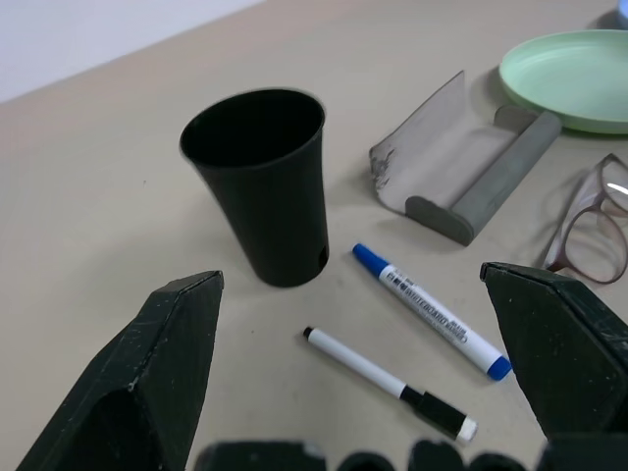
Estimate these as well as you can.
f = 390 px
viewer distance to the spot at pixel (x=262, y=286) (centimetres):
26.1
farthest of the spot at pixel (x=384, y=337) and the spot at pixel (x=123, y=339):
spot at pixel (x=384, y=337)
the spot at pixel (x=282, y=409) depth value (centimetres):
20.9
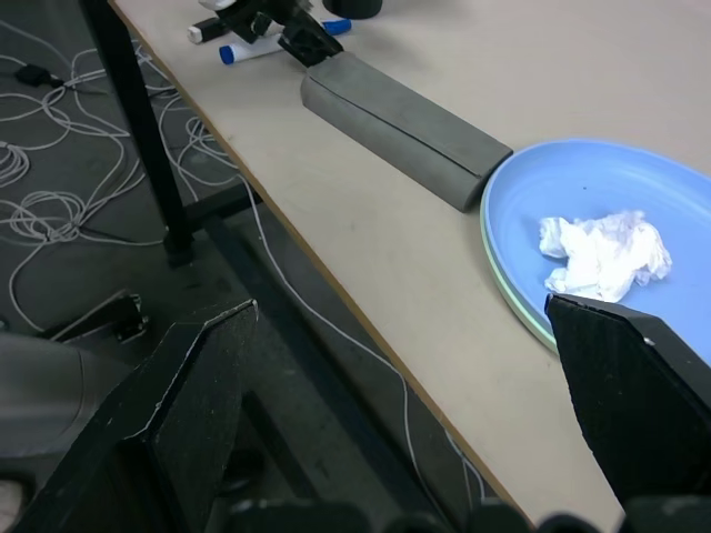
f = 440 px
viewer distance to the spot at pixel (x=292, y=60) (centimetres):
35.8
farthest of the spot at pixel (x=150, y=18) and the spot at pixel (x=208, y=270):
spot at pixel (x=208, y=270)
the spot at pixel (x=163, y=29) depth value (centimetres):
36.3
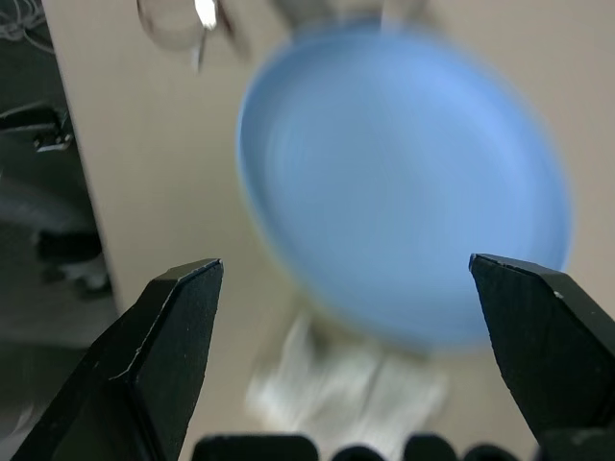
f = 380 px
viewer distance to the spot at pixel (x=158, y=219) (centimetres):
18.7
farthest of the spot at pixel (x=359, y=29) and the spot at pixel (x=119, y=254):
spot at pixel (x=359, y=29)
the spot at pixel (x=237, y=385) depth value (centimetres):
16.5
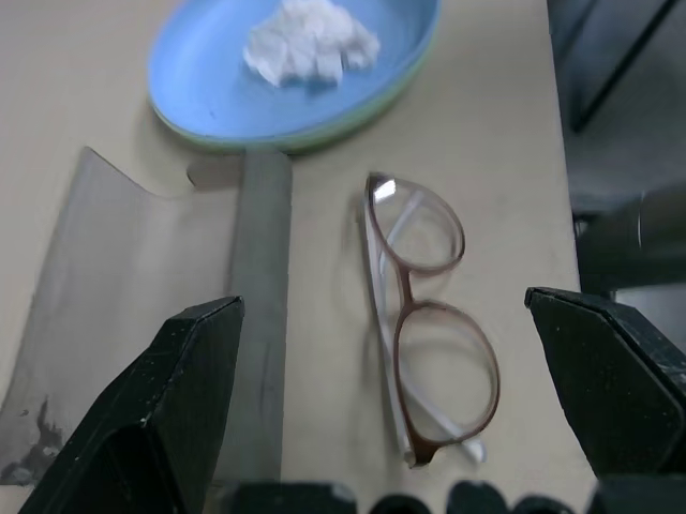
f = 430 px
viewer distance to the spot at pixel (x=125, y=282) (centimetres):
20.2
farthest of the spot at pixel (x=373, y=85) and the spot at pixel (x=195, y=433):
spot at pixel (x=373, y=85)
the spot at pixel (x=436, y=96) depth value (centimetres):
21.8
